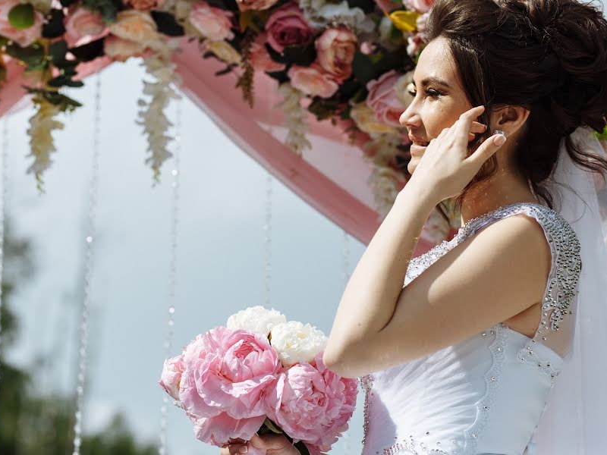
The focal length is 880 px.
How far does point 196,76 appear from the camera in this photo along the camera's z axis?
10.9 ft

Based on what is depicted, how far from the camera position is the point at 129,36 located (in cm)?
306

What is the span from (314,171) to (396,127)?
1.36ft

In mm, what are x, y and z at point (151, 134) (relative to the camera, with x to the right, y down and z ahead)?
(-537, -328, 3100)

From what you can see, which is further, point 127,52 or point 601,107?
point 127,52

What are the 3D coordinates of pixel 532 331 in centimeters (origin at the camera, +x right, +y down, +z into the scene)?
(43, 19, 164)

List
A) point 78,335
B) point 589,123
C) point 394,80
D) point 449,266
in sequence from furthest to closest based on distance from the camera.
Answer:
1. point 78,335
2. point 394,80
3. point 589,123
4. point 449,266

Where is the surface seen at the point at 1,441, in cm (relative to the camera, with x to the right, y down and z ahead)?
(-528, 375, 1535)

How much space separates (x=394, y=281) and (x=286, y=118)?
6.16ft

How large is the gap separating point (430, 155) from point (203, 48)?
1.86 meters

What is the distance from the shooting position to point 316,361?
168 cm

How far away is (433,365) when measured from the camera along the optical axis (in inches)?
65.6

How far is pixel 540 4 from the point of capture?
1.71 m

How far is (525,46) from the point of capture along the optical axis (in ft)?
5.49

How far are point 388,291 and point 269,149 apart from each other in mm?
1937

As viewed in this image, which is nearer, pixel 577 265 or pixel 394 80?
pixel 577 265

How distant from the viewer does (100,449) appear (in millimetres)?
16474

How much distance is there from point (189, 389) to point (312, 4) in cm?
182

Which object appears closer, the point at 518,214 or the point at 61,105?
the point at 518,214

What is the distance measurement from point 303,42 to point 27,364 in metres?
14.8

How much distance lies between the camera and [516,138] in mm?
1801

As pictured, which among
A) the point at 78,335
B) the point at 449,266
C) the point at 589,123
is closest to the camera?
the point at 449,266

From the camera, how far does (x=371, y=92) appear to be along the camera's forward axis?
312 cm
